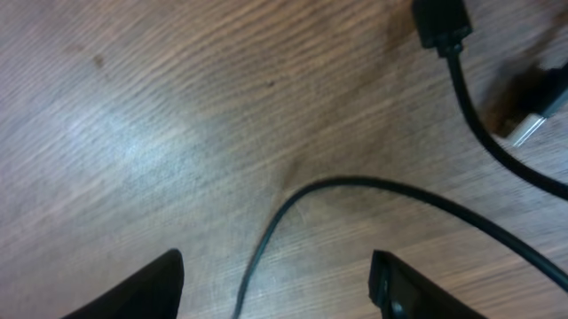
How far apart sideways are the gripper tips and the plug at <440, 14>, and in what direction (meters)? 0.055 meters right, roughly.
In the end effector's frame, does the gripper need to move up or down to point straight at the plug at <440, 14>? It's up in the gripper's frame.
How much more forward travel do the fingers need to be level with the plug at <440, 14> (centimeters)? Around 3.9 centimeters forward.
